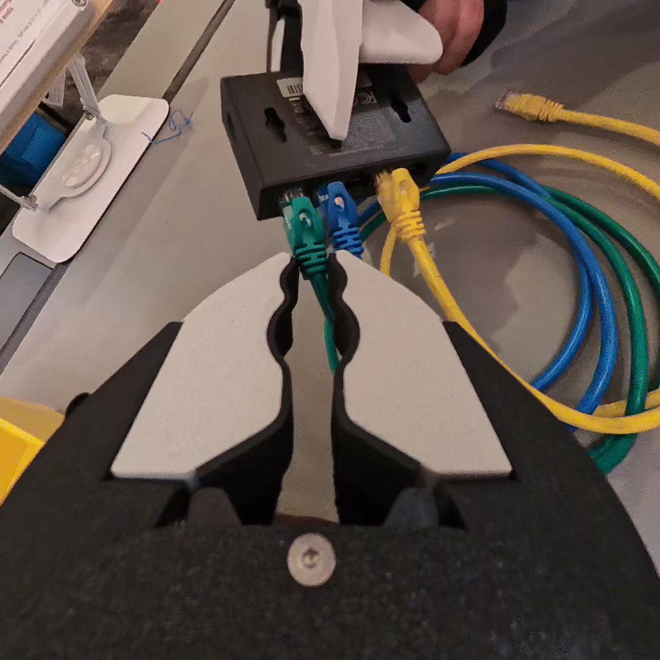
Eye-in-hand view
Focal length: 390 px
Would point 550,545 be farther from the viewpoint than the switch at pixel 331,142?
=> no
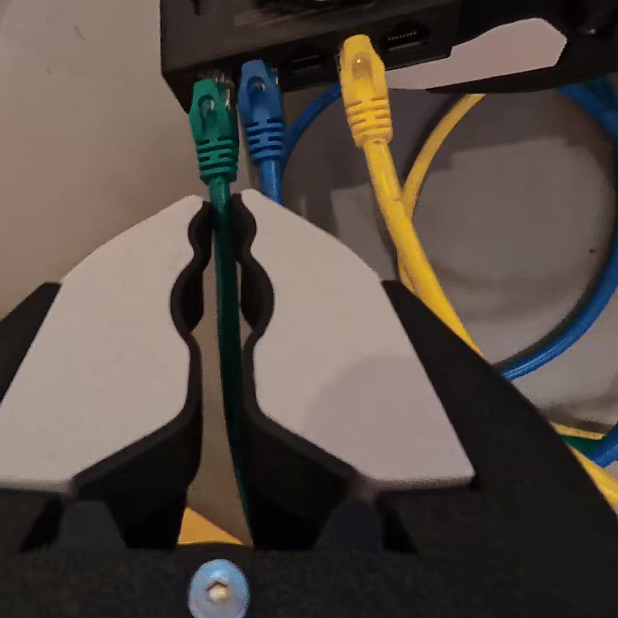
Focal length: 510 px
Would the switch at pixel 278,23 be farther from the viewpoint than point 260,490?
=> yes
